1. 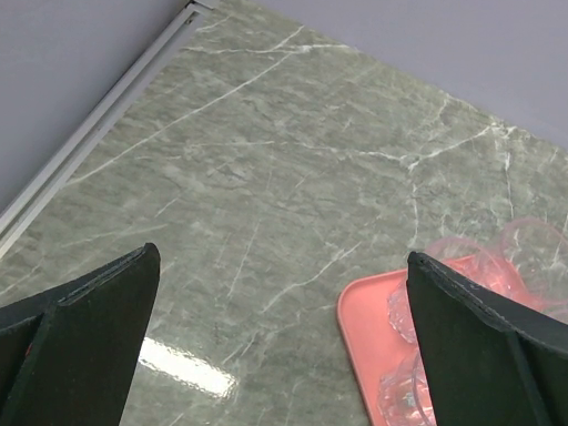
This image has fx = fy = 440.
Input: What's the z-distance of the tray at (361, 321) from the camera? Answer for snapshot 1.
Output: Roughly 41.7 cm.
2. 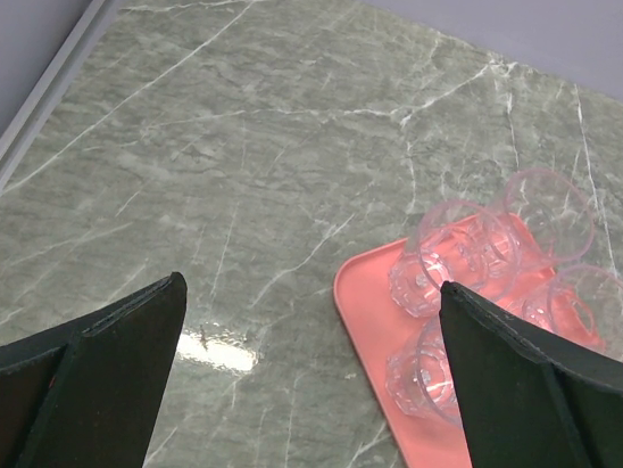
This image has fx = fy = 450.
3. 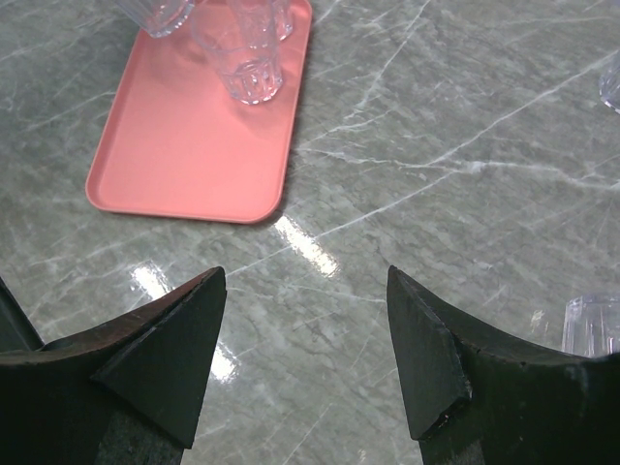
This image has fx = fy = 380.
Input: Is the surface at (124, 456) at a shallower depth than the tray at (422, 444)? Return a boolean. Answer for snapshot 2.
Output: True
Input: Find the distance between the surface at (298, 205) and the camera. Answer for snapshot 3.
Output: Roughly 39.5 cm.
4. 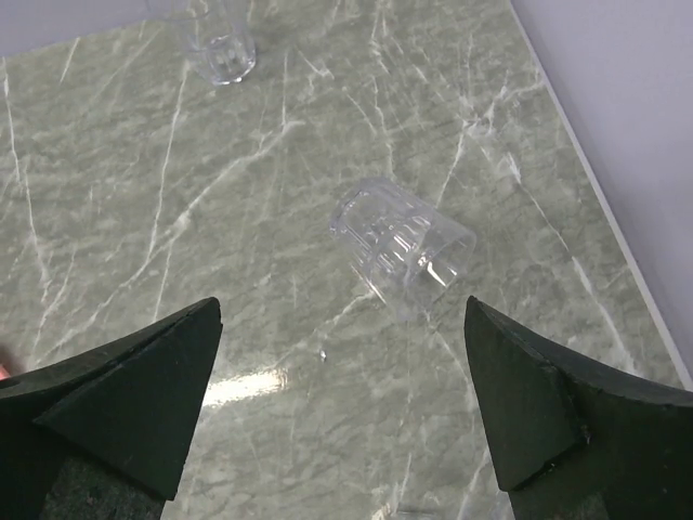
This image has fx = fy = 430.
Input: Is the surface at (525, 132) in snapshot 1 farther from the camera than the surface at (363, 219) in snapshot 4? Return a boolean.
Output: True
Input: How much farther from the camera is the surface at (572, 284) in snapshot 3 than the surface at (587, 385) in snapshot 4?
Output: 26.9 cm.
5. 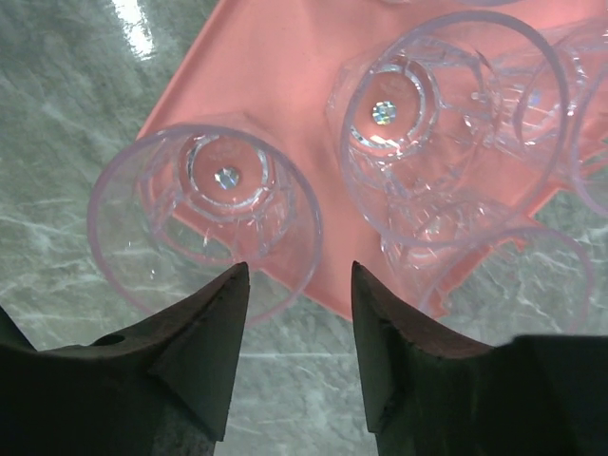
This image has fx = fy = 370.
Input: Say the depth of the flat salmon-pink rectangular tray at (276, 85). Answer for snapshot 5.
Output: Roughly 20.0 cm.
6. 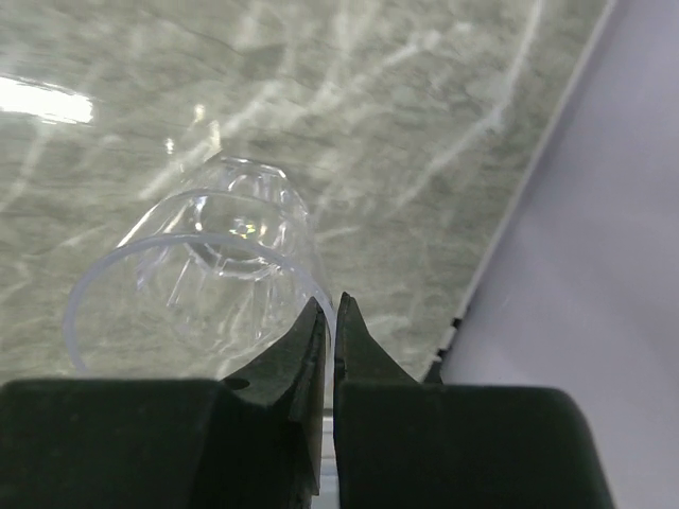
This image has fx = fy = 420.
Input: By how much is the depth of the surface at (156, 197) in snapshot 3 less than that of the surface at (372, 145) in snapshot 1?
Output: 11.5 cm.
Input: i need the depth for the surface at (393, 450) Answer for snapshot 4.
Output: Roughly 32.0 cm.
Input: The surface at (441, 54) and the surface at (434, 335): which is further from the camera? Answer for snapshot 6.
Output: The surface at (434, 335).
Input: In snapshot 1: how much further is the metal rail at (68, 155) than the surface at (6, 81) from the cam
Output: Roughly 8.8 cm.
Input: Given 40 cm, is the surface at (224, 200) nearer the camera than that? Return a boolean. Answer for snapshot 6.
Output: True
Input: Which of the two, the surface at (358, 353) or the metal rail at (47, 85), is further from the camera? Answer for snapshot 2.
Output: The metal rail at (47, 85).
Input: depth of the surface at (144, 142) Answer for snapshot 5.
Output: Roughly 19.6 cm.
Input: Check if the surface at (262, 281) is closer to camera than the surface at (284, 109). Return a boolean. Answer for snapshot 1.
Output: True
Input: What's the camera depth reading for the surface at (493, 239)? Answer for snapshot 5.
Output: Roughly 25.9 cm.
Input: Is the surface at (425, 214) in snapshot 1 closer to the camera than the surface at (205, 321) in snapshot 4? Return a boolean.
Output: False
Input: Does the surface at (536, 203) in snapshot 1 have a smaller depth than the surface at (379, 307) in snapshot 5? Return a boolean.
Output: False
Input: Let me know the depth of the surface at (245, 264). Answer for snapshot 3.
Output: Roughly 38.0 cm.
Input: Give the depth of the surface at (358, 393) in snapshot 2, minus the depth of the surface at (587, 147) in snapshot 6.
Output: 14.4 cm.
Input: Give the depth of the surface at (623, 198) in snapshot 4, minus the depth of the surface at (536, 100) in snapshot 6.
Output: 16.9 cm.
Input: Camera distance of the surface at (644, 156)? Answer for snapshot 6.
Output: Roughly 19.3 cm.
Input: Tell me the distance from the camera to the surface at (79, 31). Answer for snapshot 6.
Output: Roughly 15.7 cm.
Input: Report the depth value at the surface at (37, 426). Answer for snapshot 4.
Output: Roughly 6.6 cm.
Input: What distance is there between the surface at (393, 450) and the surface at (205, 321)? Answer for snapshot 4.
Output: Roughly 23.5 cm.
